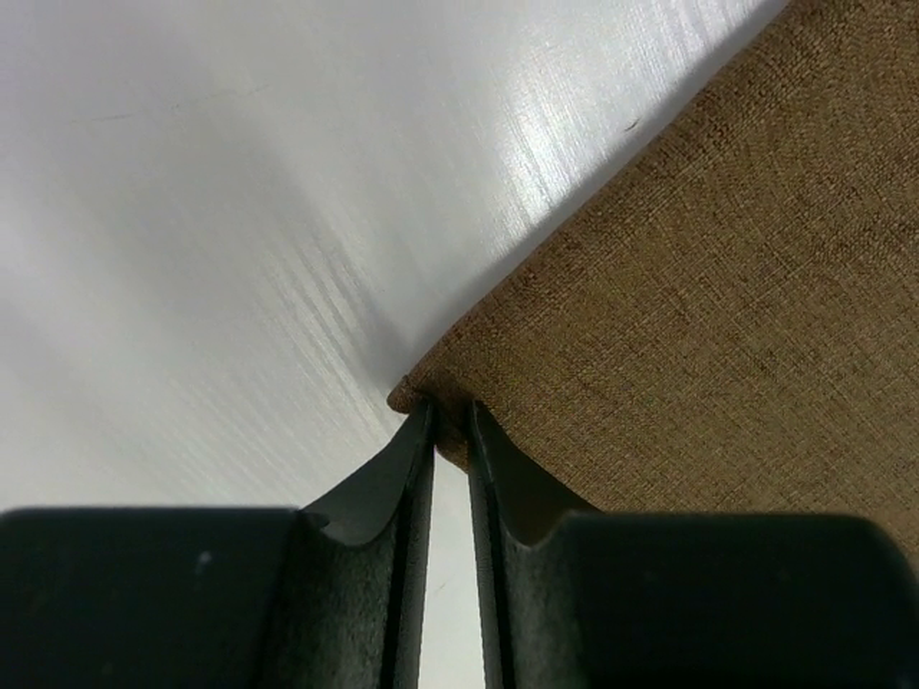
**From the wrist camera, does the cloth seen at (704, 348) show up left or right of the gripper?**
Right.

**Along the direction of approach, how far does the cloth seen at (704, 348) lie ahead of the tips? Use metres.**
~0.009 m.

